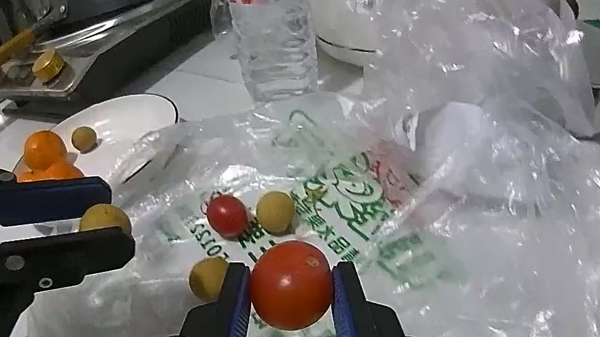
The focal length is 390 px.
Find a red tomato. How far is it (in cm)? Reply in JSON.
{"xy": [289, 281], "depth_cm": 10.8}
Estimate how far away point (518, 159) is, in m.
0.188
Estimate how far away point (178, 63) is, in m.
0.513
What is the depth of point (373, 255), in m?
0.219
